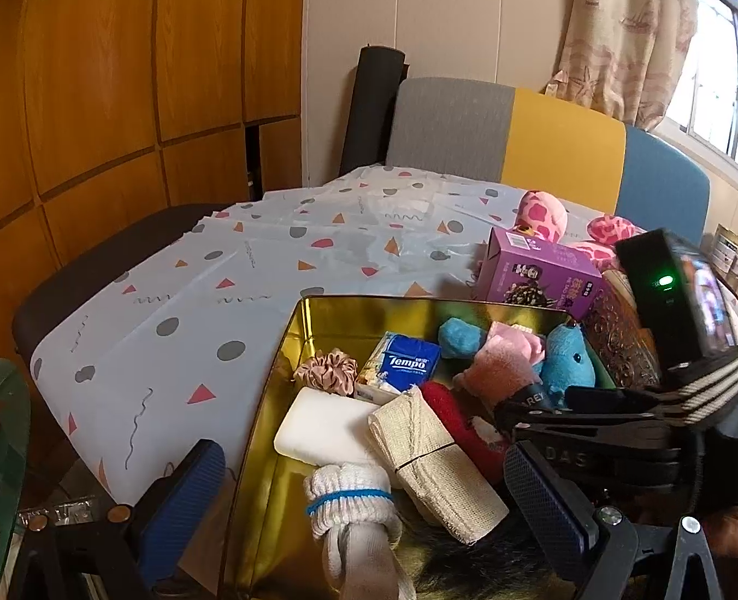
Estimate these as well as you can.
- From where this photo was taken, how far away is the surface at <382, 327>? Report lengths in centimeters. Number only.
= 32.4
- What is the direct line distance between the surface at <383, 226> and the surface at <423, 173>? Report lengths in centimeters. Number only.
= 45.0
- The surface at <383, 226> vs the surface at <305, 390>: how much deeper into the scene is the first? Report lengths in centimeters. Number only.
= 31.1
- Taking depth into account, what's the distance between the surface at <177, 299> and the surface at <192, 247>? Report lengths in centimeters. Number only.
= 17.3
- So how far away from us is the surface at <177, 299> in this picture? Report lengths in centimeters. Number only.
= 39.2
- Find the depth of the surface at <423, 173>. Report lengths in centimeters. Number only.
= 91.2
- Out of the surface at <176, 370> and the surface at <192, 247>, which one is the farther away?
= surface at <192, 247>
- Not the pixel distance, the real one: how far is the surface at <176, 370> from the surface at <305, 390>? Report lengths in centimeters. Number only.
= 15.0
